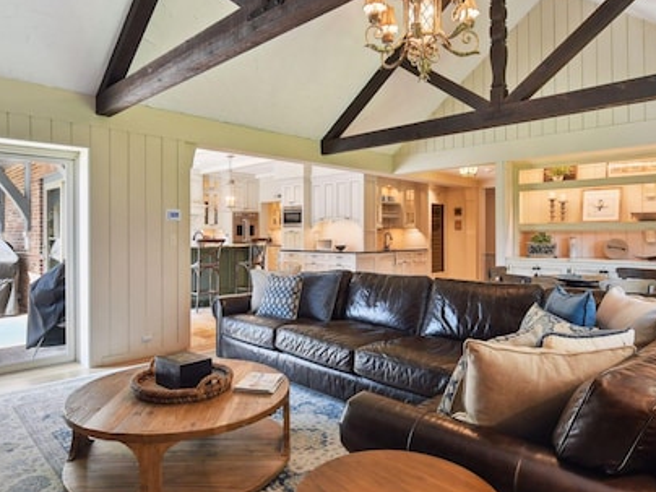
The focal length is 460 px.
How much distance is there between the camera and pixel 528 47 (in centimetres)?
645

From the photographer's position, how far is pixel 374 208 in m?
8.27

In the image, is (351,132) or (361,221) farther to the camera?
(361,221)

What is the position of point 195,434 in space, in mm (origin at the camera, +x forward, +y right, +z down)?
(2060, -590, 835)

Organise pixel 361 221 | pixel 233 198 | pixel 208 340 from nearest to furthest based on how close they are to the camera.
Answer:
pixel 208 340, pixel 361 221, pixel 233 198

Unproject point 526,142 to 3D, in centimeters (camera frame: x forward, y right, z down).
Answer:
(643, 278, -146)

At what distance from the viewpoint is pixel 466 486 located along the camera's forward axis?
1.33 metres

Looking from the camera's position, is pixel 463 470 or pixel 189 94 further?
pixel 189 94

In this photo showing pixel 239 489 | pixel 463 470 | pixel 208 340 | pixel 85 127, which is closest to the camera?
pixel 463 470

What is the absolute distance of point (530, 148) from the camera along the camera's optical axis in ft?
21.0

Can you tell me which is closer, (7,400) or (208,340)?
(7,400)

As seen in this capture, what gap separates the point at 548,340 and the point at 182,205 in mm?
4154

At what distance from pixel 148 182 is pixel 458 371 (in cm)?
395

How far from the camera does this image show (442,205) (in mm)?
9978

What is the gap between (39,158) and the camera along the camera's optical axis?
4.38 meters

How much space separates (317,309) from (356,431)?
2.48 m

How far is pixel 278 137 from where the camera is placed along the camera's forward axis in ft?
19.8

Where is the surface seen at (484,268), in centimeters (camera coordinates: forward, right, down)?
(1014, 342, 49)

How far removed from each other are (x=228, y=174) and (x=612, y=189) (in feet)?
24.0

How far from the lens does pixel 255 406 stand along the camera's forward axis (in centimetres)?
233

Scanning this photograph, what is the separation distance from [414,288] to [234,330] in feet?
5.54

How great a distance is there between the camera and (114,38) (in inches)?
156

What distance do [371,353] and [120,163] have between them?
124 inches
